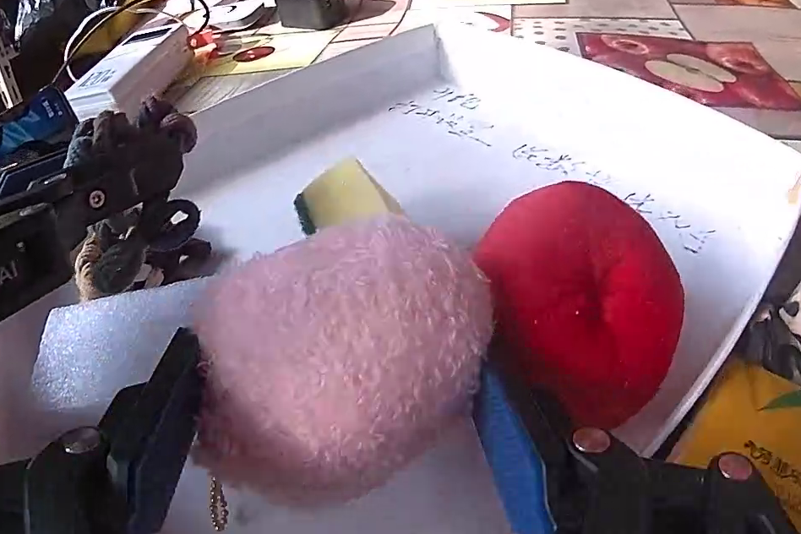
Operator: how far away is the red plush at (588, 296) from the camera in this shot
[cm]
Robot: That's 11.6 cm.
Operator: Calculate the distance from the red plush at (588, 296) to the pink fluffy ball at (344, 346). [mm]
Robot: Somewhere around 64 mm.
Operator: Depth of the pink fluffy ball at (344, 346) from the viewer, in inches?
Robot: 3.7 in.
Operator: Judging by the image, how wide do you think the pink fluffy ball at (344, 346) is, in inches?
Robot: I'd put it at 2.2 in.
